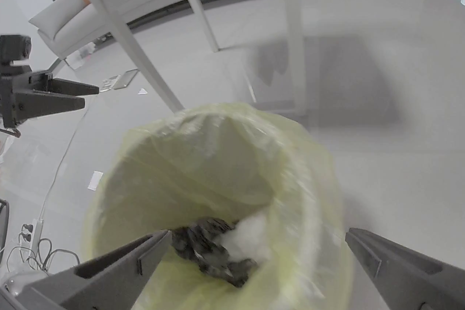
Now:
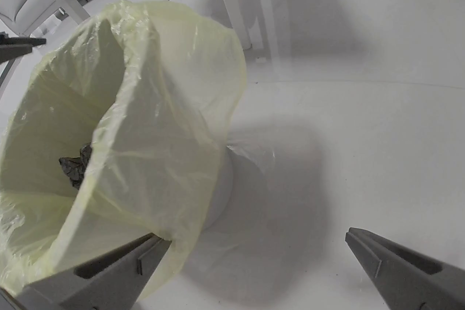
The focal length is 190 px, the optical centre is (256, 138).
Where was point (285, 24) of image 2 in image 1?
[333, 92]
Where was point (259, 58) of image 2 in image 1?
[313, 125]
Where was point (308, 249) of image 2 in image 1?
[358, 296]
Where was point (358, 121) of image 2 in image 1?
[399, 188]
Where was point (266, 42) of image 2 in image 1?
[319, 109]
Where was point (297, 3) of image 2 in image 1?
[342, 69]
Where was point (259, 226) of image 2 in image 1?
hidden
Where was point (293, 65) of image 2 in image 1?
[345, 135]
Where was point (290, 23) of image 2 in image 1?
[338, 91]
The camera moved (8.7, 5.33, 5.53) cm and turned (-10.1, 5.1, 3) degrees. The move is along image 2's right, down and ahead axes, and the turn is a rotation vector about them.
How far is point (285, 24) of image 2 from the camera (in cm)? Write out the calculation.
Same point in image 1: (333, 92)
Lens distortion: too large to triangulate
Depth by eye ≈ 40.8 cm
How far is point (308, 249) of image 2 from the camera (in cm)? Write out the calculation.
Same point in image 1: (358, 296)
Lens distortion: too large to triangulate
Depth by eye ≈ 24.0 cm
